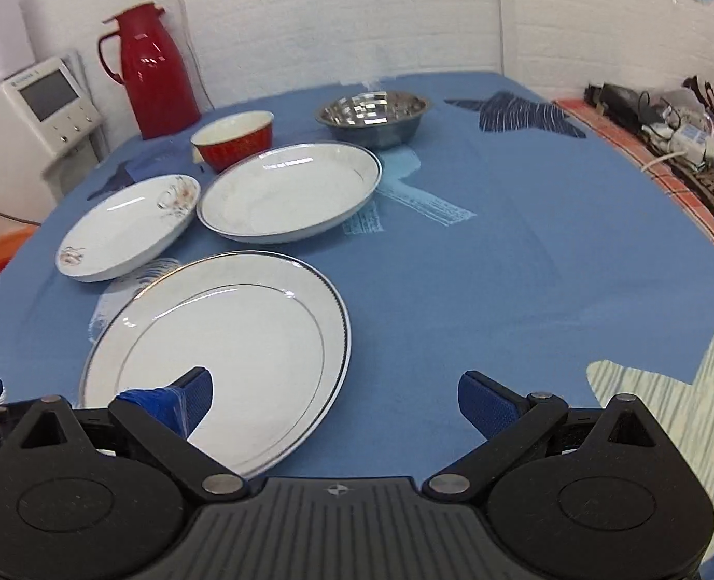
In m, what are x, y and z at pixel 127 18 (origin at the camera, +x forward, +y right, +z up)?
(0.520, -0.448, 0.535)

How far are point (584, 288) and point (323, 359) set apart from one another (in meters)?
0.189

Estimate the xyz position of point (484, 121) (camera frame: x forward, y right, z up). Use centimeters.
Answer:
(48.9, 18.2, 23.6)

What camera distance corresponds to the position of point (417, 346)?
233 mm

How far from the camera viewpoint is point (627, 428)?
0.072 m

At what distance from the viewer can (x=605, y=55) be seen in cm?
69.4

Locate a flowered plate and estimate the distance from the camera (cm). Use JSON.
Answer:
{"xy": [130, 227], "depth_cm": 39.3}

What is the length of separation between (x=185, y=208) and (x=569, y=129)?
1.679 ft

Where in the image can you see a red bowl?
(233, 138)

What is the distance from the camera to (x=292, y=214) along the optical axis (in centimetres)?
35.3

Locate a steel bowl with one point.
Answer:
(371, 114)

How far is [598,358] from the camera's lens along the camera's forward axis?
20.4 cm

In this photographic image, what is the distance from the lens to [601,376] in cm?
19.5

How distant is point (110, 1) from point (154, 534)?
3.254ft

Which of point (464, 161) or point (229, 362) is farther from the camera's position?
point (464, 161)

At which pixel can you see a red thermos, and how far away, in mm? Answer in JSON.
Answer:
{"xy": [147, 69], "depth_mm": 595}

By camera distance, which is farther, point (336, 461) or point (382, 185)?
point (382, 185)

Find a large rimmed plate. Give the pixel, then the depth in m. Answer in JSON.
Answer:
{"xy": [226, 350], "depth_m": 0.238}

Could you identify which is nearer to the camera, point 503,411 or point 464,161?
point 503,411

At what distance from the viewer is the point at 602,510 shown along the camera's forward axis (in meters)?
0.044

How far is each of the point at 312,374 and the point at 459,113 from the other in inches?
18.61

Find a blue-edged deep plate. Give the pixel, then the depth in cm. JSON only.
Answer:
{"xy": [291, 191], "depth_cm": 38.5}

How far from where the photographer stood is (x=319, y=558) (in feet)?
0.138
